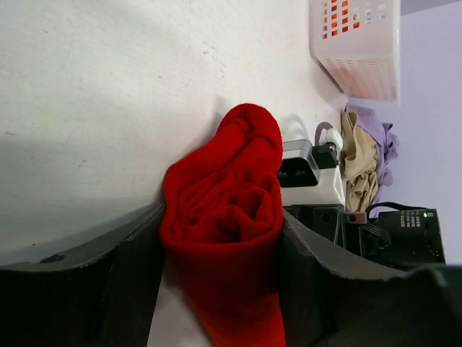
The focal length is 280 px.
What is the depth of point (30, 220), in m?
0.10
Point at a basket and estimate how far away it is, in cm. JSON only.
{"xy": [354, 32], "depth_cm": 33.8}
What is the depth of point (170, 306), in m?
0.16
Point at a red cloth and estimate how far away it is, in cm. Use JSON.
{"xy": [221, 223], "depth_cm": 12.4}
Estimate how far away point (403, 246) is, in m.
0.27
